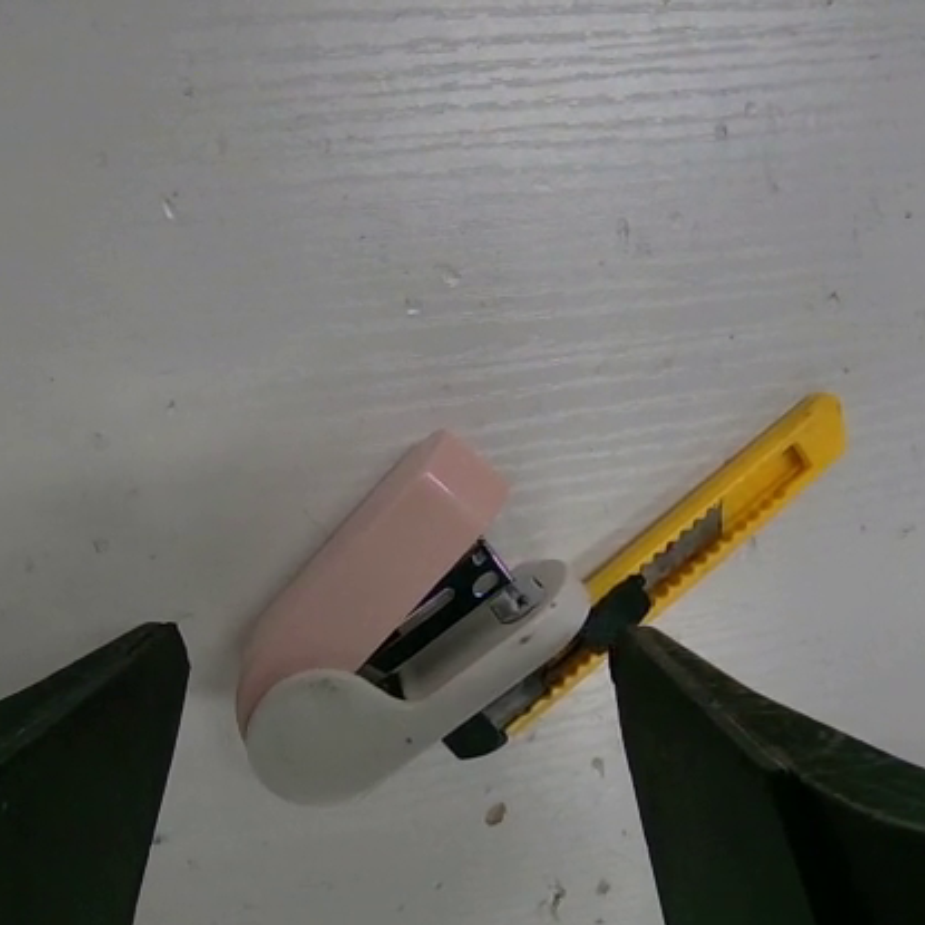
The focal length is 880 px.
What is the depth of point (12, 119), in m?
0.142
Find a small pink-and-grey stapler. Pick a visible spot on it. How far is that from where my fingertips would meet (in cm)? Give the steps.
Where the fingertips would meet: pixel (397, 642), depth ≈ 14.9 cm
Small pink-and-grey stapler: pixel (404, 629), depth ≈ 15.3 cm
Ahead = object depth − fingertip depth = 15.3 − 14.9 = 0.4 cm
Right of the fingertips ≈ 0.1 cm
Down from the fingertips ≈ -0.2 cm
Distance = √(ahead² + right² + down²) = √(0.4² + 0.1² + (-0.2)²) = 0.5 cm
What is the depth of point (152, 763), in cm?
13.2
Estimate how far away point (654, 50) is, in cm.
15.4
